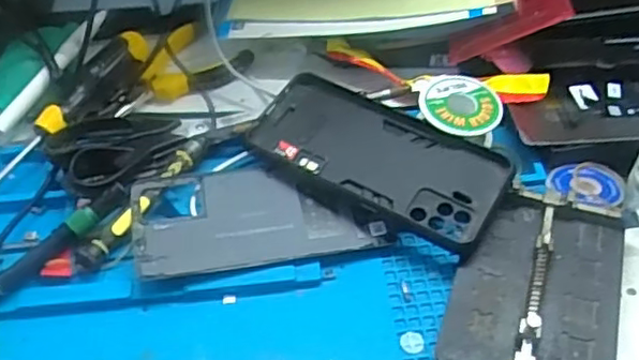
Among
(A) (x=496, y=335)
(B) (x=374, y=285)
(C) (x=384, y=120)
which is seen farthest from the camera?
(C) (x=384, y=120)

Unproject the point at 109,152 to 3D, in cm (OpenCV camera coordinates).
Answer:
(-13.7, -1.8, 43.8)

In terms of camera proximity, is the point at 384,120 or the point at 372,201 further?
the point at 384,120

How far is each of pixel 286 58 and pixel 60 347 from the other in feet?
0.94

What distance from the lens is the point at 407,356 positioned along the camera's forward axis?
1.190 ft

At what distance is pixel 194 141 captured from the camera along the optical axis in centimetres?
45.3

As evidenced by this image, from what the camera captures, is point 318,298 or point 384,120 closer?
point 318,298

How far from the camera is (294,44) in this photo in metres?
0.56

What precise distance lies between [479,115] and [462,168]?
0.04 meters

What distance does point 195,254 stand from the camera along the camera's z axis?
1.294 feet

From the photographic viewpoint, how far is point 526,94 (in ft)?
1.54

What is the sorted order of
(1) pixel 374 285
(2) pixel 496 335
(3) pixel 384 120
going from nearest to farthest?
(2) pixel 496 335 → (1) pixel 374 285 → (3) pixel 384 120

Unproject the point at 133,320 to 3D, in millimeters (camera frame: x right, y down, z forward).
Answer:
(-106, 80, 383)

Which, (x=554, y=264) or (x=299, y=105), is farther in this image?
(x=299, y=105)

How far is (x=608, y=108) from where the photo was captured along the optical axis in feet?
1.53

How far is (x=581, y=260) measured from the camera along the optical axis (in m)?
0.39

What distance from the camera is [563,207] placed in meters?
0.41

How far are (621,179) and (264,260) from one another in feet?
0.77

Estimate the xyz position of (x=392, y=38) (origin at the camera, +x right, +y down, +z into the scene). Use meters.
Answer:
(0.055, -0.107, 0.504)

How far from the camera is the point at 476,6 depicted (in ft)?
1.58

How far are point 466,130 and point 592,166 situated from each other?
0.09 metres

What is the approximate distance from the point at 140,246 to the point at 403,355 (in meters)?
0.16

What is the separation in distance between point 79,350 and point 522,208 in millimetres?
273
